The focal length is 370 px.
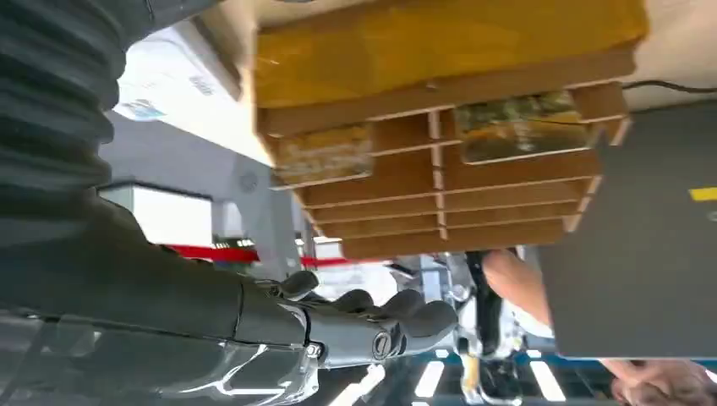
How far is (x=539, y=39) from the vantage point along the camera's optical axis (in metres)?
0.18

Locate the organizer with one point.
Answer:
(440,216)

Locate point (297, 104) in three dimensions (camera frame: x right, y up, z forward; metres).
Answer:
(-0.035, 0.058, 0.209)

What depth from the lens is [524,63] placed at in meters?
0.18

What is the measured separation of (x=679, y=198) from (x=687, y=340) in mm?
129

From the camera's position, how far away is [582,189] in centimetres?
25.7

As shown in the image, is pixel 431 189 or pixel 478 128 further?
pixel 431 189

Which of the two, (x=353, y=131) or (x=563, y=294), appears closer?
(x=353, y=131)

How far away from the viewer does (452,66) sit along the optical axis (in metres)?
0.19

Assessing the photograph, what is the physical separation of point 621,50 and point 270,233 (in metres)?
1.40

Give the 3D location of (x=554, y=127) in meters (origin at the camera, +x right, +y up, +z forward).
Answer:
(0.091, 0.036, 0.169)

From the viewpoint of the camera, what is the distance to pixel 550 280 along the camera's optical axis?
34.3cm

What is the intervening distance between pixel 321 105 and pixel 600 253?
299 millimetres

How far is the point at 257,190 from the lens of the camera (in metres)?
1.52

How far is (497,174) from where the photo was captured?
25.0cm

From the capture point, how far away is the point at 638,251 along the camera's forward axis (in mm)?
334

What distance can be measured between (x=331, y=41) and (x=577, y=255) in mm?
295

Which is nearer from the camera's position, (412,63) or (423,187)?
(412,63)
